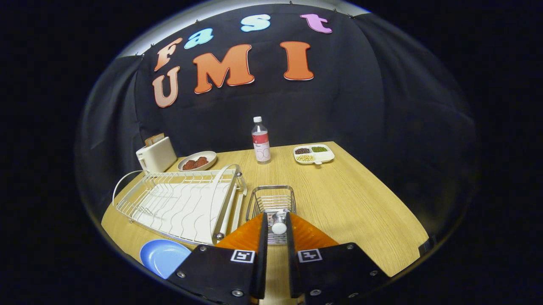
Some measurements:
Prompt: Has the point at (176, 132) got more than 1000 mm of space between it and the camera?
Response: No.

Prompt: Distance from the point at (281, 123) to the bottle at (261, 142) (mm)?
Response: 260 mm.

Prompt: Determine whether the bottle at (261, 142) is located at a distance greater than 240 mm from the camera.
Response: Yes.

Prompt: Estimate the real-world distance between the point at (237, 221) and the point at (220, 138). (Unit: mm)
Response: 607 mm.

Prompt: Give me the depth of the point at (281, 123). (Unit: mm)
Response: 690 mm.

Prompt: Which is further off, the point at (349, 238) or the point at (237, 221)?
Response: The point at (237, 221).

